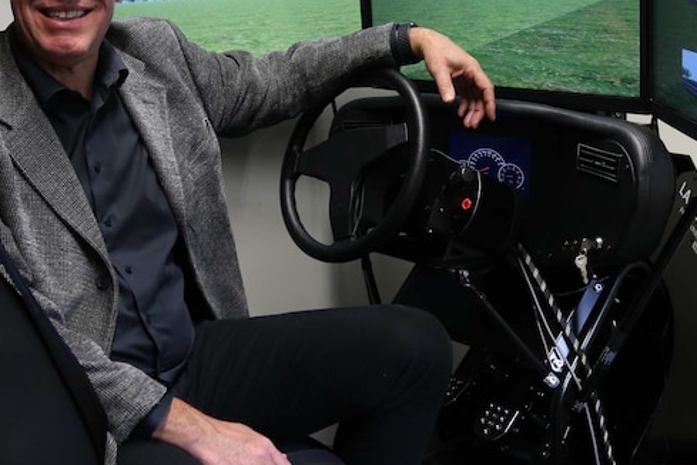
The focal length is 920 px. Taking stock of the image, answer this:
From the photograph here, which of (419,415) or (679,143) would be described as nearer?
(419,415)

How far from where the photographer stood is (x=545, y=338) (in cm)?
179

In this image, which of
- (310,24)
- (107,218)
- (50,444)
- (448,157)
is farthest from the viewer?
(310,24)

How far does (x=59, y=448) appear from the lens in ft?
3.72

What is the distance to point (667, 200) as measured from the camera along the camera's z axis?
1.55 metres

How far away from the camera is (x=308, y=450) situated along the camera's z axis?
143cm

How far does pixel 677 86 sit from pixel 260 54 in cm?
92

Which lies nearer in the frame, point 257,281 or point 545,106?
point 545,106

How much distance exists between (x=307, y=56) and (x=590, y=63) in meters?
0.57

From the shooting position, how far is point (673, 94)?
1.64 meters

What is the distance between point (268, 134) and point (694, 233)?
104 centimetres

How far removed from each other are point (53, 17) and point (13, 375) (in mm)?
563

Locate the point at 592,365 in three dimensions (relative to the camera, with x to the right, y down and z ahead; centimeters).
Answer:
(47, 26, 180)

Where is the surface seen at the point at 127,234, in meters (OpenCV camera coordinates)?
(-0.36, 0.00, 1.49)

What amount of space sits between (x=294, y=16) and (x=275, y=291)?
755mm

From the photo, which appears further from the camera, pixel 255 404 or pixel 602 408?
pixel 602 408

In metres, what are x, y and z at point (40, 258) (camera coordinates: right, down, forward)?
(-0.43, 0.04, 1.30)

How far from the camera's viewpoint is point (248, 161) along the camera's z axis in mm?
2335

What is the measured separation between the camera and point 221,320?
1.65 meters

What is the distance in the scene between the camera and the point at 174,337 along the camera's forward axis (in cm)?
151

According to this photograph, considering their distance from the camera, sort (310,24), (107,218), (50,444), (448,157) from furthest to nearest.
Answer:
(310,24), (448,157), (107,218), (50,444)

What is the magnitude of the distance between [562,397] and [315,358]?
0.48 metres

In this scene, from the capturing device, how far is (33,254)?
1.29m
